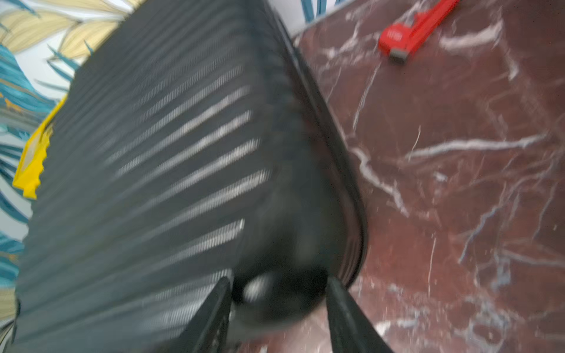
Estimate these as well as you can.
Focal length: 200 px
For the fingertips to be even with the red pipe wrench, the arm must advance 29.3 centimeters.
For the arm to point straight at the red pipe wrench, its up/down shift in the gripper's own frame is 12.4 centimeters up.
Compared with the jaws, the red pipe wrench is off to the right.
